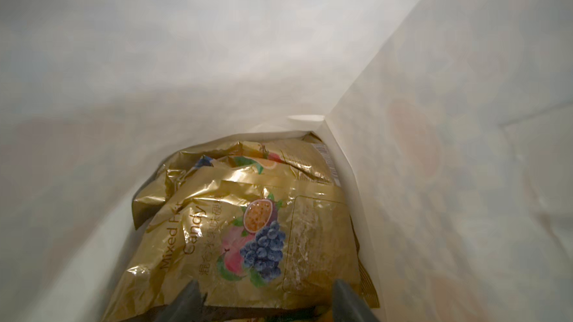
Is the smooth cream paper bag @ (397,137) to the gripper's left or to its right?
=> I'd say right.
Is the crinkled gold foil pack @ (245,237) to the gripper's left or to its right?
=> I'd say left.
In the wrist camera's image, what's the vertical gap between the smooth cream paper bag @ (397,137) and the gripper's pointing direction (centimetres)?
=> Move 3.7 cm up.
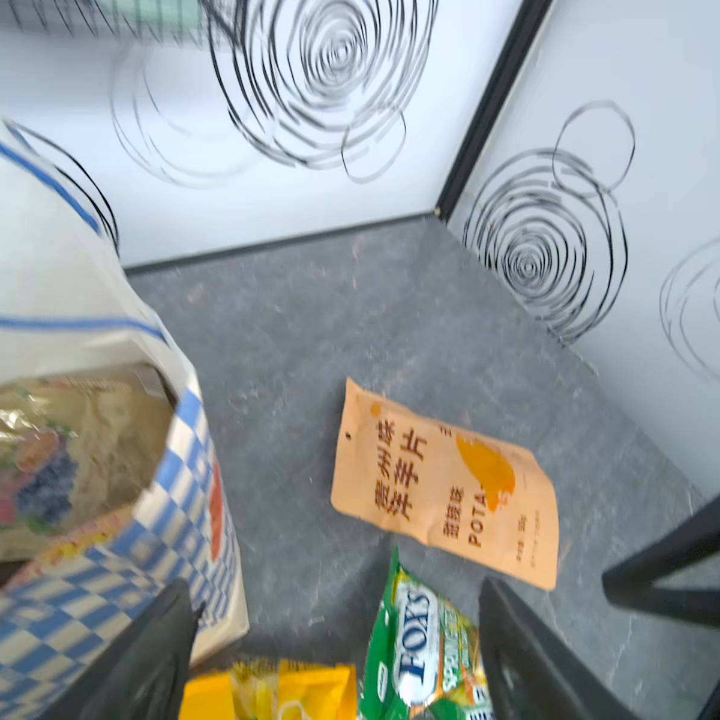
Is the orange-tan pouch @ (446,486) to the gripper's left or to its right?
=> I'd say right.
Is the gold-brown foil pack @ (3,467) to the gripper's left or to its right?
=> I'd say left.
